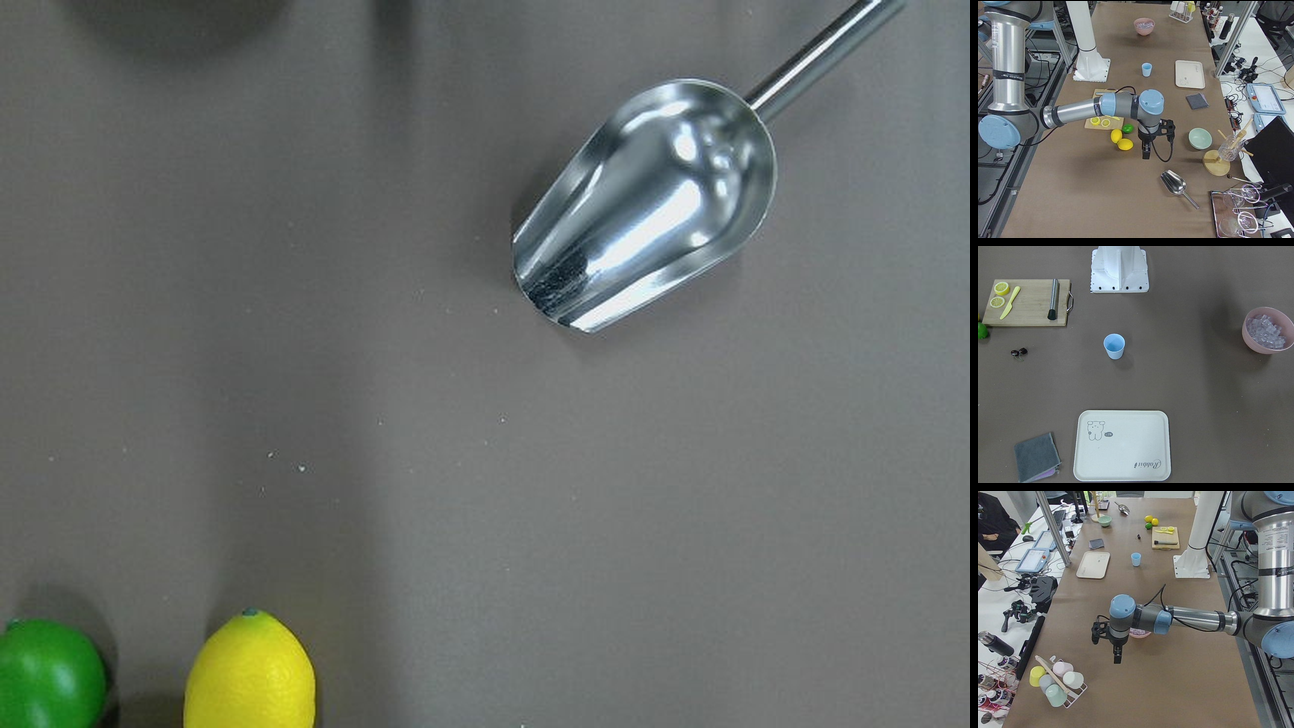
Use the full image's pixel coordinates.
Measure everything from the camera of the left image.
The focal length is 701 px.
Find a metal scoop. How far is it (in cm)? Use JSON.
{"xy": [643, 205], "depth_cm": 37.8}
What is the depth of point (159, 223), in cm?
39.6
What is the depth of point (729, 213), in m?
0.377
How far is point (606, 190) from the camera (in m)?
0.376
